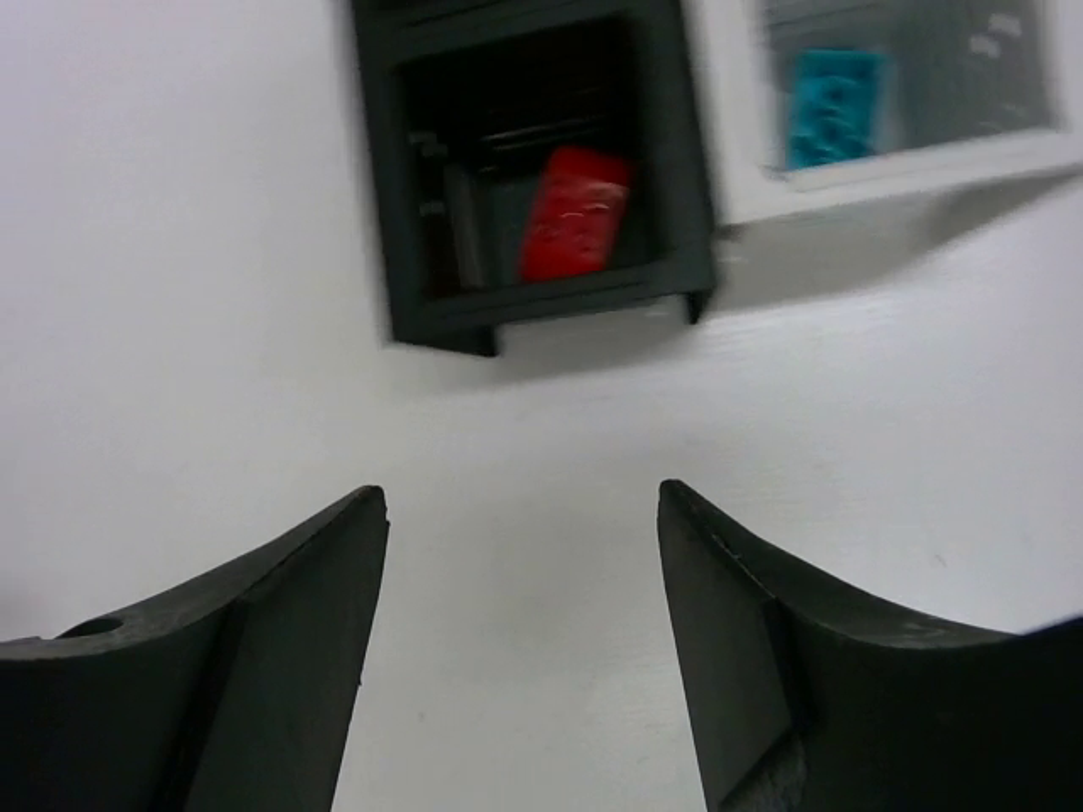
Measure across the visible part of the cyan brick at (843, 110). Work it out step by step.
True span ≈ 3.5 cm
Opposite edges: (787, 107), (878, 113)
Span in the image = sqrt((878 - 787)^2 + (113 - 107)^2) = 91 px
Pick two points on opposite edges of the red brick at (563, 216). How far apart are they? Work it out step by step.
True span ≈ 3.6 cm
Opposite edges: (532, 207), (619, 232)
Span in the image = sqrt((619 - 532)^2 + (232 - 207)^2) = 91 px
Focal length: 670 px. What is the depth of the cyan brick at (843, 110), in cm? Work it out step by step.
Distance from the camera = focal length * true span / span in the image = 670 * 3.5 / 91 = 25.8 cm
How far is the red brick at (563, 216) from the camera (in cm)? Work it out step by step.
Distance from the camera = focal length * true span / span in the image = 670 * 3.6 / 91 = 26.5 cm
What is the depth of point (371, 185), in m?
0.211
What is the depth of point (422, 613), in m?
0.352
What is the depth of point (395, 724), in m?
0.356
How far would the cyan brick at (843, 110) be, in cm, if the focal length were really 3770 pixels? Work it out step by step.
Distance from the camera = focal length * true span / span in the image = 3770 * 3.5 / 91 = 145.0 cm
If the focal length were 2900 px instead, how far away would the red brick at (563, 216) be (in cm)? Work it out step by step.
Distance from the camera = focal length * true span / span in the image = 2900 * 3.6 / 91 = 114.7 cm
